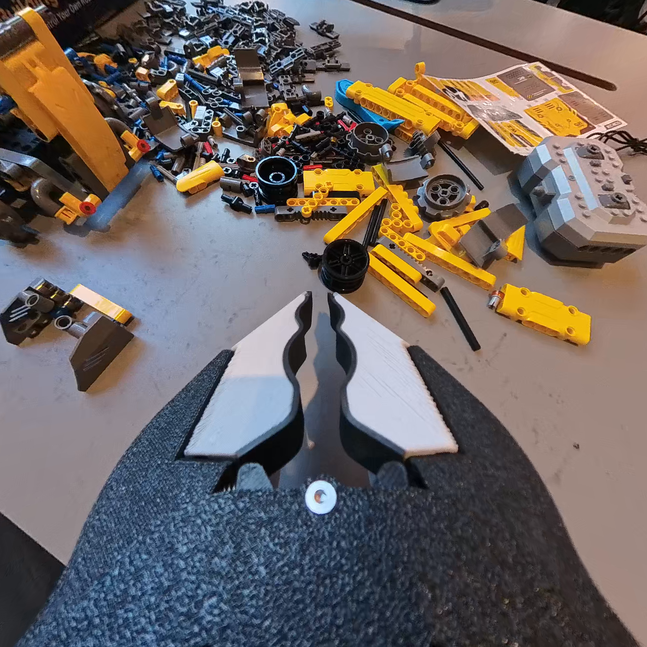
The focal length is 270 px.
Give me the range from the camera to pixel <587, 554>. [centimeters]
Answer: 13.5cm
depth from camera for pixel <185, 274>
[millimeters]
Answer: 184mm
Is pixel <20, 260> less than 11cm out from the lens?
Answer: nope
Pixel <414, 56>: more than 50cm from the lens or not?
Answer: nope
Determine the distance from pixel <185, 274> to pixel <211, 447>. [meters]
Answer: 0.151m
